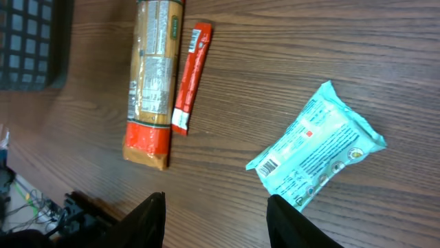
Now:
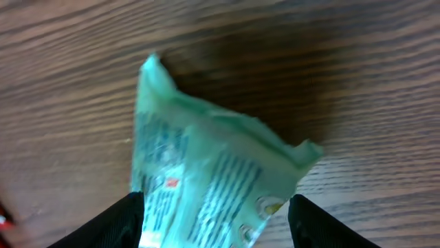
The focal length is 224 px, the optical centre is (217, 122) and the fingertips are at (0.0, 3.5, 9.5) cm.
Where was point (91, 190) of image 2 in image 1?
[248, 131]
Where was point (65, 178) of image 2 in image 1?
[237, 119]
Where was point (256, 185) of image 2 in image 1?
[353, 142]
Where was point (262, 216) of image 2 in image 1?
[350, 157]
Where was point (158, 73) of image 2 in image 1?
[329, 88]
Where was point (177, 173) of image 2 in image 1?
[315, 129]
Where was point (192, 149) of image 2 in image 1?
[328, 121]
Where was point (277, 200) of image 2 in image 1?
[360, 151]
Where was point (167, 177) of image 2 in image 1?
[309, 130]
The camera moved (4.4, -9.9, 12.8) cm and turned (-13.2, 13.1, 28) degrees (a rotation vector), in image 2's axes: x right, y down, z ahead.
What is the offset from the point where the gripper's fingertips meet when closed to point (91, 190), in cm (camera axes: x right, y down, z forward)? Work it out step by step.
Same point in image 1: (248, 131)
Lens distortion: small
Corrected for the turn = (248, 131) rotated by (13.2, -13.1, -28) degrees = (186, 77)
Disparity in y = 77 - 190 = -113 px
Pixels from centre = 77 - 122 = -45 px
Depth = (focal length · move down - pixels from centre · move ahead) / disparity = (224 · (-9.9) - (-45) · 12.8) / (-113) = (-2217.6 - (-576)) / (-113) = -1641.6 / (-113) = 14.5 cm
Right of the camera = (x - centre x) · depth / focal length = (91 - 217) · 14.5 / 224 = -8.2 cm
Down from the camera = (y - centre y) · depth / focal length = (190 - 122) · 14.5 / 224 = 4.4 cm
From the fingertips = (right, down, depth) - fingertips = (-8.2, 4.4, 14.5) - (0.0, 3.5, 9.5) = (-8.2, 0.9, 5.0) cm
If I closed now, would that point be between the fingertips? no
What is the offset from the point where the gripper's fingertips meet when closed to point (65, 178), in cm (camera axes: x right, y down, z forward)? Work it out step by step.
Same point in image 1: (237, 119)
Lens distortion: small
Corrected for the turn = (237, 119) rotated by (13.2, -13.1, -28) degrees = (170, 71)
Disparity in y = 71 - 178 = -107 px
Pixels from centre = 71 - 122 = -51 px
Depth = (focal length · move down - pixels from centre · move ahead) / disparity = (224 · (-9.9) - (-51) · 12.8) / (-107) = (-2217.6 - (-652.8)) / (-107) = -1564.8 / (-107) = 14.6 cm
Right of the camera = (x - centre x) · depth / focal length = (65 - 217) · 14.6 / 224 = -9.9 cm
Down from the camera = (y - centre y) · depth / focal length = (178 - 122) · 14.6 / 224 = 3.6 cm
From the fingertips = (right, down, depth) - fingertips = (-9.9, 3.6, 14.6) - (0.0, 3.5, 9.5) = (-9.9, 0.1, 5.1) cm
If I closed now, would that point be between the fingertips? no
